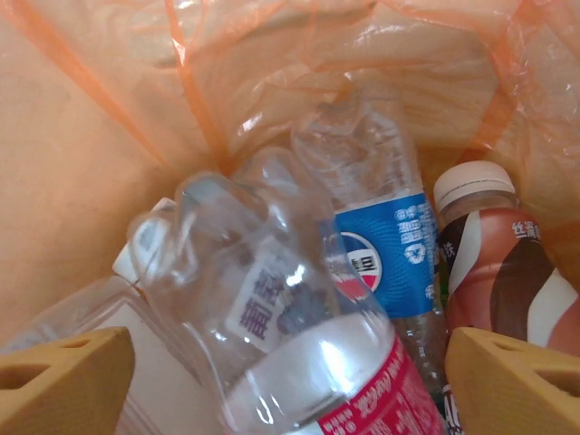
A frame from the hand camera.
the surface at 76,198 or the surface at 449,395 farther away - The surface at 76,198.
the surface at 563,187 or the surface at 427,405 farther away - The surface at 563,187.
the surface at 516,98 or the surface at 168,136 farther away - The surface at 168,136.
sensor-to-surface at 235,17 distance - 117 millimeters.
range the surface at 235,17 to the surface at 168,136 - 61 millimeters.
distance between the surface at 563,187 and the surface at 449,395 - 91 millimeters.
